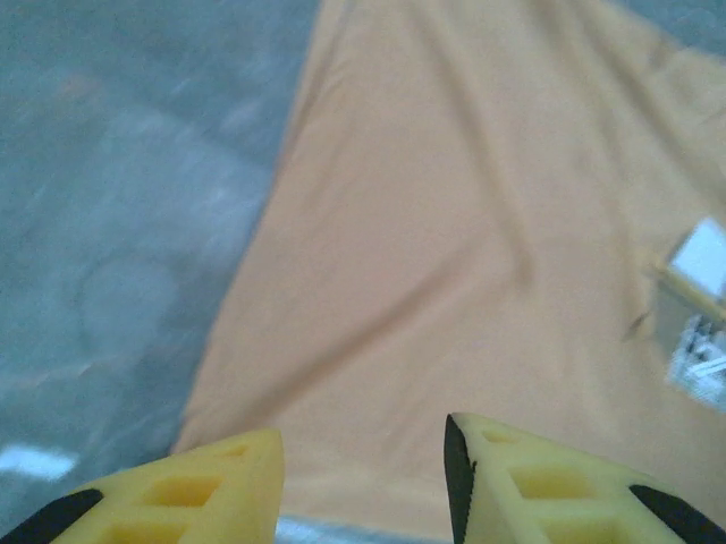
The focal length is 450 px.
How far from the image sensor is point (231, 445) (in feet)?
0.264

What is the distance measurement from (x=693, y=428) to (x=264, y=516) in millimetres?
378

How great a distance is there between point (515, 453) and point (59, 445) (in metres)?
0.220

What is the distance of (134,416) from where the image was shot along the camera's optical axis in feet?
0.710

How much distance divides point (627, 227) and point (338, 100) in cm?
22.1

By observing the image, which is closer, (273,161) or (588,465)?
(588,465)

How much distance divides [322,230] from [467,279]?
9.5 centimetres

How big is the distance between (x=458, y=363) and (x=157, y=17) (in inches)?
9.67

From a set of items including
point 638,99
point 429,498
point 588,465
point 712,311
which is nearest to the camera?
point 588,465

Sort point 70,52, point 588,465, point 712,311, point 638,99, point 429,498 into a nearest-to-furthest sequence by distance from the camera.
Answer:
1. point 588,465
2. point 70,52
3. point 429,498
4. point 638,99
5. point 712,311

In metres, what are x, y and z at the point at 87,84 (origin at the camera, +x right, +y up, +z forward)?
(-0.127, 0.089, 0.208)

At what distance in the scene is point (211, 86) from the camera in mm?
226

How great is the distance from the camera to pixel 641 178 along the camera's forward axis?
1.038ft

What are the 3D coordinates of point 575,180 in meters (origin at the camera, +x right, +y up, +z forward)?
(0.147, 0.062, 0.298)

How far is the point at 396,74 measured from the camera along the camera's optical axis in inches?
10.11

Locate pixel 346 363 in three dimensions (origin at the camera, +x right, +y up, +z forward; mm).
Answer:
(-6, -50, 247)

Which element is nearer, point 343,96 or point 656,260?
point 343,96

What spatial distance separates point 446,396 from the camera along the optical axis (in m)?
0.264

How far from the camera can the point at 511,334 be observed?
28.1 cm

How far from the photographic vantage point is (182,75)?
0.221m

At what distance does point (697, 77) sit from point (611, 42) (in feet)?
0.276

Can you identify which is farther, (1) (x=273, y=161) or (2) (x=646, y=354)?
(2) (x=646, y=354)

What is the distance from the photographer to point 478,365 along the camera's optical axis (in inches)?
10.71
